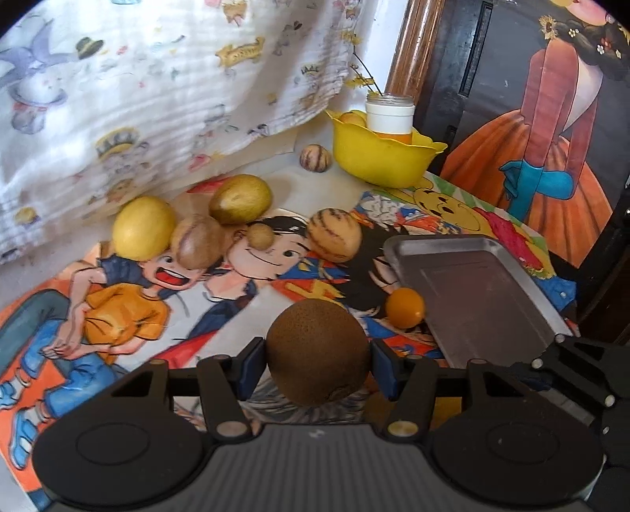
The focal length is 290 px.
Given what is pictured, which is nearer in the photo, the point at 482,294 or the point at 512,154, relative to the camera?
the point at 482,294

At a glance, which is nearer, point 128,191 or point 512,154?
point 128,191

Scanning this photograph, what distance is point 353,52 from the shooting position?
42.3 centimetres

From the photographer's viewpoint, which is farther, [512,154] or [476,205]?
[512,154]

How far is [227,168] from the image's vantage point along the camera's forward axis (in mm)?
331

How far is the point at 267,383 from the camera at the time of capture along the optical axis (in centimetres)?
17.3

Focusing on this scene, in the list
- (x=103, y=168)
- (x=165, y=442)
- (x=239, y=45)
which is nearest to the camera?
(x=165, y=442)

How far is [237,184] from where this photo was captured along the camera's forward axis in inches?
10.98

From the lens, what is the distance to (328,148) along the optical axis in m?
0.521

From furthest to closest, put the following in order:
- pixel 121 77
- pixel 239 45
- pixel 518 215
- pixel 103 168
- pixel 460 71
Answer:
pixel 518 215, pixel 460 71, pixel 239 45, pixel 103 168, pixel 121 77

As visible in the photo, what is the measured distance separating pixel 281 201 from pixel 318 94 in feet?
0.620

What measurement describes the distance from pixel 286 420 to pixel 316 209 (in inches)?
10.88

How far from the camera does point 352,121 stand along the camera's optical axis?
44.0 centimetres

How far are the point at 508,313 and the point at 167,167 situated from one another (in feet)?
1.235

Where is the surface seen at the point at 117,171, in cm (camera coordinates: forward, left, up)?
(16.2, 14.2, 7.2)

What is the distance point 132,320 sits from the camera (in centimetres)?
18.2

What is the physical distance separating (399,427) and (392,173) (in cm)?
43.8

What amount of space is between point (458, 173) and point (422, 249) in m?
0.572

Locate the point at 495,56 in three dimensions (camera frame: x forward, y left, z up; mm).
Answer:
(510, -478, 583)

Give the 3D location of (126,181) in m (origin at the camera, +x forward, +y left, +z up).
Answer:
(0.180, 0.145, 0.070)

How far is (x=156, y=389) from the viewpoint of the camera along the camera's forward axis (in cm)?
7.3

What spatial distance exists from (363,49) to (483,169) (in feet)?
1.562

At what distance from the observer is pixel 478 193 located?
2.469 feet
